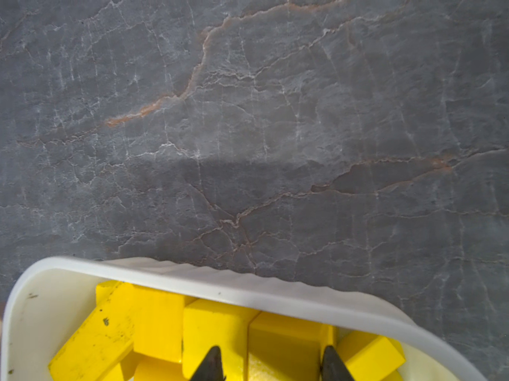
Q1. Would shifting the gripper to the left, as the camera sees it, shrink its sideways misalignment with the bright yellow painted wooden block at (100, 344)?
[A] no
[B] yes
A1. B

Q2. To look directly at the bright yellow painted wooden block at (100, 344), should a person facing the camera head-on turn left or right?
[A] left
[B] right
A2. B

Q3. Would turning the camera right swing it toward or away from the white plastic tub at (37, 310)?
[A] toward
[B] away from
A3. B

